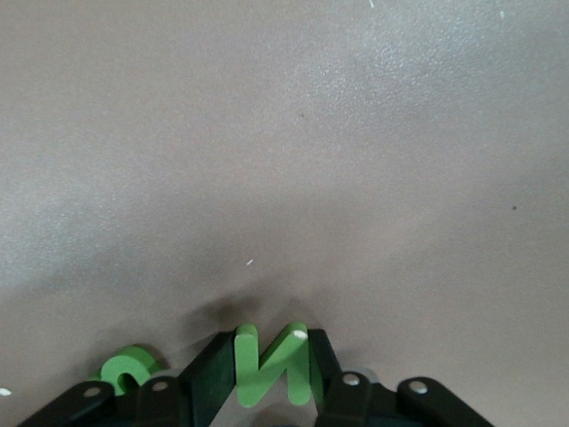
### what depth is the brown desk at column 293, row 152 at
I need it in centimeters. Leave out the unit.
14.4

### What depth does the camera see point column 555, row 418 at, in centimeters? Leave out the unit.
16.1

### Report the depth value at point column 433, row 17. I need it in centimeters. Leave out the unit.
13.7

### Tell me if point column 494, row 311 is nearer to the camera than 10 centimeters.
no

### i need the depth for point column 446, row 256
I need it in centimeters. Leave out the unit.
15.0

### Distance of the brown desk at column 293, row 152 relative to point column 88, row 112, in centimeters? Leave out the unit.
7.8

